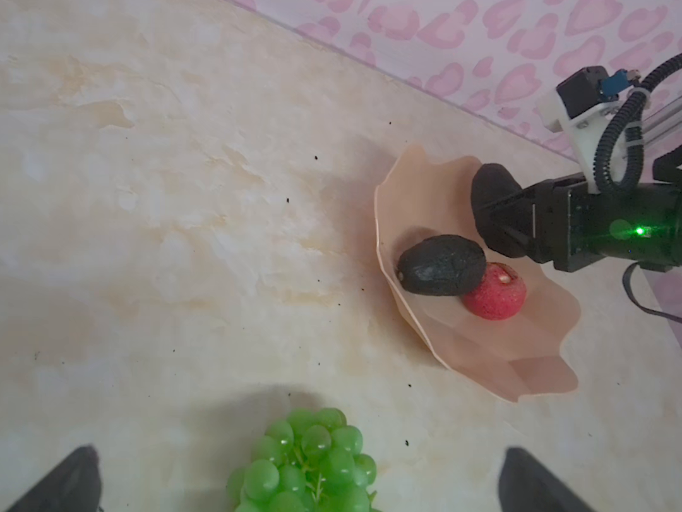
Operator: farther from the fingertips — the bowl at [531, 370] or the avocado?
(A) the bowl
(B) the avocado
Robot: (A)
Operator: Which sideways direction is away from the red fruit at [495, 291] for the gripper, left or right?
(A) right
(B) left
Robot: (B)
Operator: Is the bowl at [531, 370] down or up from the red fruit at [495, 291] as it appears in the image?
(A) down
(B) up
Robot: (A)
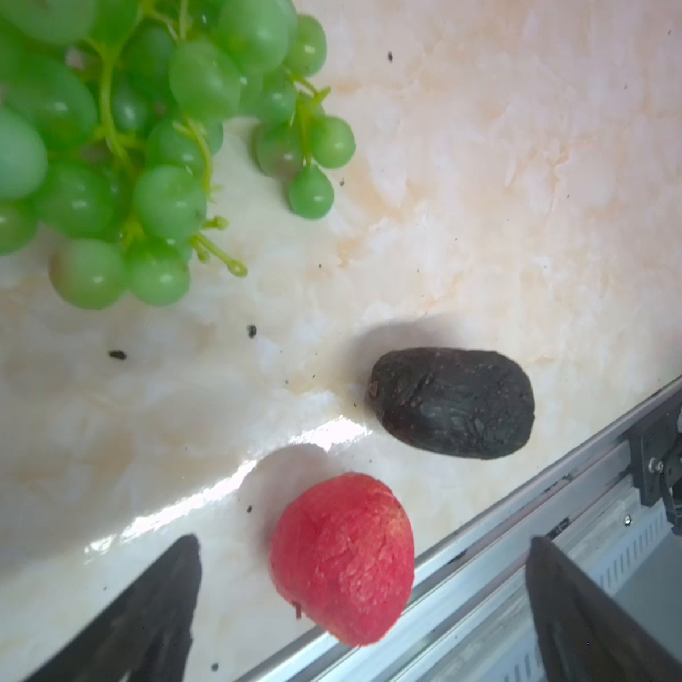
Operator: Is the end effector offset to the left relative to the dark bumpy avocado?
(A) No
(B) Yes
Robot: (B)
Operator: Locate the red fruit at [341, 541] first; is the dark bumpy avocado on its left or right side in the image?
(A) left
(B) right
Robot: (B)
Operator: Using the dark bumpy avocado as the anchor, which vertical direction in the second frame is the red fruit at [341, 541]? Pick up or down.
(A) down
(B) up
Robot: (A)
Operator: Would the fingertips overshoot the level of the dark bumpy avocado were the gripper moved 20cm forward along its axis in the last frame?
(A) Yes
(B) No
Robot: (A)
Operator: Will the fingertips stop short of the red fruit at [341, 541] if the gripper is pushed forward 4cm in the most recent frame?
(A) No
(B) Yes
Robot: (A)
